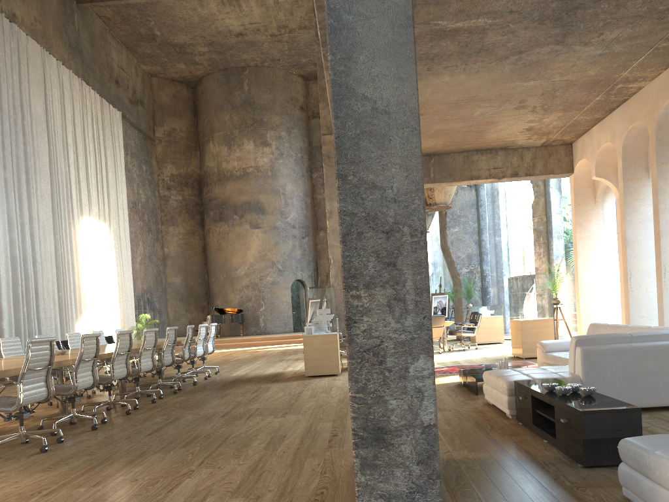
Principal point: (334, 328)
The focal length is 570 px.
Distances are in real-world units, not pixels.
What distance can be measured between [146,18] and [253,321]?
11.7m

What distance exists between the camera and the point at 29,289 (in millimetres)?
14017

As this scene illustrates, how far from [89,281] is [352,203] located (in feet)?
52.6

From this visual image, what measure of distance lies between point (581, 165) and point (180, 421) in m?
8.26

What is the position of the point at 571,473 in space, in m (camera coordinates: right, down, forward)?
(1.46, 0.89, 3.53)

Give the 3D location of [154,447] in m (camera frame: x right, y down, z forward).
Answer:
(-1.58, 1.04, 5.04)

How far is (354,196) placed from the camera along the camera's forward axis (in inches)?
116

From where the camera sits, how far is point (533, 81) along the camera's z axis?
7.30 meters

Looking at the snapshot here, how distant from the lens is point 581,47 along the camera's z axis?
21.0ft

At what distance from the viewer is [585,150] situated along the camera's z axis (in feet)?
32.2

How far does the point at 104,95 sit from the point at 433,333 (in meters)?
14.6

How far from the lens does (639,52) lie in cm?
662

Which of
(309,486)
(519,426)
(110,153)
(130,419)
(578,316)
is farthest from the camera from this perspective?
(110,153)

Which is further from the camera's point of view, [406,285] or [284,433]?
[284,433]

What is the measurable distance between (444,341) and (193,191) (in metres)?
16.3

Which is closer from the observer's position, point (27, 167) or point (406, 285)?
point (406, 285)

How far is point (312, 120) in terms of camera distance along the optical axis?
25839 mm

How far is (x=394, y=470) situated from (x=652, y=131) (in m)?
6.92

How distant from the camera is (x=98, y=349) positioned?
640cm

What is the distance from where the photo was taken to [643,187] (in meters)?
8.52

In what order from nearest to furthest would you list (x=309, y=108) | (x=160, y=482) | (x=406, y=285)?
(x=406, y=285), (x=160, y=482), (x=309, y=108)

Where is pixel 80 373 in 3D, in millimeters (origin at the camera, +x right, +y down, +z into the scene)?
(-2717, 479, 6131)

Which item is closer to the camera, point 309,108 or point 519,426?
point 519,426
